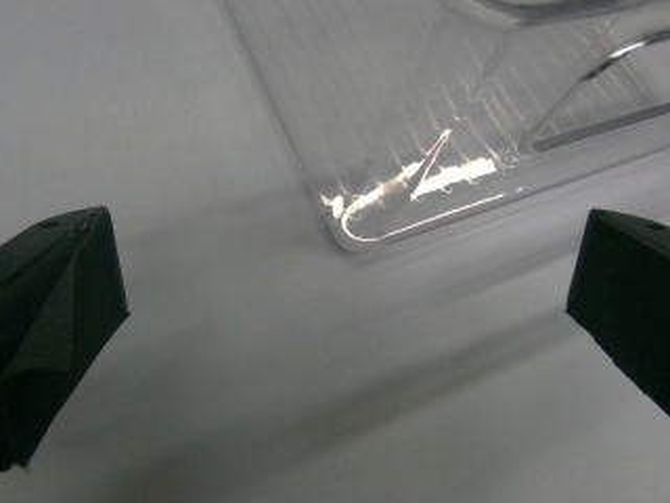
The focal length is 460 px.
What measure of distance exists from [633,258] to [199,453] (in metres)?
0.09

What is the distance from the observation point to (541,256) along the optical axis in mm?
141

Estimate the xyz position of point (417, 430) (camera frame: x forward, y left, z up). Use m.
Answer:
(0.112, -0.020, -0.044)

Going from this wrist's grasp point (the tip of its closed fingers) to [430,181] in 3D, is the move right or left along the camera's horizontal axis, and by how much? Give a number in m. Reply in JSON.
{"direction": "right", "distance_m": 0.027}

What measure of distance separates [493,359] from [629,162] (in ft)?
0.33

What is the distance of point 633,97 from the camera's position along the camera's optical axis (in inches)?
7.21

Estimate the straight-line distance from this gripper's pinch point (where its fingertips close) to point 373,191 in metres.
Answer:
0.04

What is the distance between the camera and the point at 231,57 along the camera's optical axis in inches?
5.87

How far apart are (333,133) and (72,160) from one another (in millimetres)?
76

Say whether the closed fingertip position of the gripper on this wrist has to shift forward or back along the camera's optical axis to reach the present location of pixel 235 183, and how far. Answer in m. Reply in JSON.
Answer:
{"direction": "forward", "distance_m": 0.022}

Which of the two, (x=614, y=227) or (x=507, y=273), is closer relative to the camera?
(x=614, y=227)

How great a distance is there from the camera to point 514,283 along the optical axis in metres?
0.14

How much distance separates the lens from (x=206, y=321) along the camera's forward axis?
0.11 metres

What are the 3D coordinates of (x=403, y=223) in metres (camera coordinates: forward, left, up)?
(0.136, -0.020, 0.008)

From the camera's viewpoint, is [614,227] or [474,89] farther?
[474,89]

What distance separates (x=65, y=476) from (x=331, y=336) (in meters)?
0.07

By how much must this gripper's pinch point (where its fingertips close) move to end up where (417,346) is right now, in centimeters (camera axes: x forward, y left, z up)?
(1.3, -1.9, -3.0)

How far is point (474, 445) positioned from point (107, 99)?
5.49 inches

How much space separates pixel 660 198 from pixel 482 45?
86mm

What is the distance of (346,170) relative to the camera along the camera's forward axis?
0.458ft

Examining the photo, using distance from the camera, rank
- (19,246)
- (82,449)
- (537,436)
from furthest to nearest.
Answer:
(537,436) → (82,449) → (19,246)

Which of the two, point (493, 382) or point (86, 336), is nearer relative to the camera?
point (86, 336)

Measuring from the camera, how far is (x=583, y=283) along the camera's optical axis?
0.292ft

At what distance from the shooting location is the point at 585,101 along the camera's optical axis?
17.7 cm

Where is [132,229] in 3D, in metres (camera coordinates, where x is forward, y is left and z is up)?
(0.118, 0.053, 0.006)

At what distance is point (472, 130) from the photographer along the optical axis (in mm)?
158

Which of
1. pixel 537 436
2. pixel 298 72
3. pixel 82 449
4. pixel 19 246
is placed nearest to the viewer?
pixel 19 246
